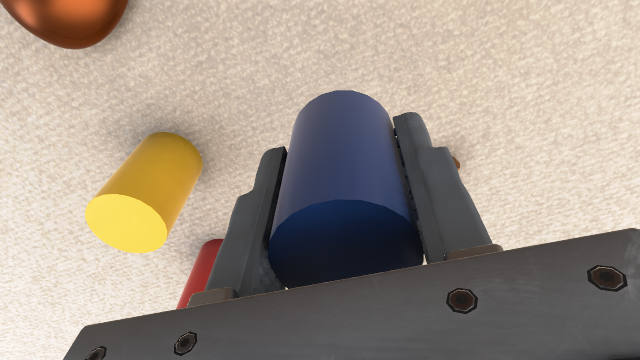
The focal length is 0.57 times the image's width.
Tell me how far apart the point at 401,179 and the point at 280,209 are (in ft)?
0.124

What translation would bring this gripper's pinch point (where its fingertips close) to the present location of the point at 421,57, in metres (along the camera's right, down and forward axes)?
(0.048, -0.058, 0.057)

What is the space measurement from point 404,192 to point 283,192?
0.036 m

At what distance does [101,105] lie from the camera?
23.6 centimetres

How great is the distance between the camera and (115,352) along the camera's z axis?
74 mm

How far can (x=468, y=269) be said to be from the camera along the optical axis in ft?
0.208

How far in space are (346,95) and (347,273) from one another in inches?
2.77

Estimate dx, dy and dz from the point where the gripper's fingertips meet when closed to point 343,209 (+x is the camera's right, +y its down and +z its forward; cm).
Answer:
(-0.4, 1.9, -6.0)

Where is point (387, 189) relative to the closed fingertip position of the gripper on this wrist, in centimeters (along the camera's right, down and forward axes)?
(0.9, 1.4, -5.4)

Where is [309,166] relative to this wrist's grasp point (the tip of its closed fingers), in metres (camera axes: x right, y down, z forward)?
(-0.013, 0.008, -0.044)

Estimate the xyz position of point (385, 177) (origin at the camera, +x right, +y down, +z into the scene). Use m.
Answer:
(0.019, -0.001, 0.105)

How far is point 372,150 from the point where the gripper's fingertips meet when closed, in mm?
40

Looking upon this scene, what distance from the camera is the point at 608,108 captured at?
0.224 m

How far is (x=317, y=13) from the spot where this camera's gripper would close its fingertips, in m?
0.090

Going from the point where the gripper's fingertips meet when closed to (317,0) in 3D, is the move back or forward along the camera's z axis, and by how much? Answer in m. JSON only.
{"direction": "forward", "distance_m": 0.042}

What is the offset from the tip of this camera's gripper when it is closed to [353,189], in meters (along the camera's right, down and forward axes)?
(-0.001, 0.014, -0.058)

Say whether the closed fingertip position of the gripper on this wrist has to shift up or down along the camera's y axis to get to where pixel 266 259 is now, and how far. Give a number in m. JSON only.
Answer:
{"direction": "down", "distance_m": 0.035}

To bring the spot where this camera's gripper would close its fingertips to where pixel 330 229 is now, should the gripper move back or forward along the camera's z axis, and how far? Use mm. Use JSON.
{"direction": "back", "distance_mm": 55}

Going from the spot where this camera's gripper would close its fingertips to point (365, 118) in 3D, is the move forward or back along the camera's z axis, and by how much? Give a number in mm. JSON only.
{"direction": "back", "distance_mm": 23}

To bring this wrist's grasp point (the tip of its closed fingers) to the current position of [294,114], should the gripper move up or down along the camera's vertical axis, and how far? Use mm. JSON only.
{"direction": "up", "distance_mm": 29}
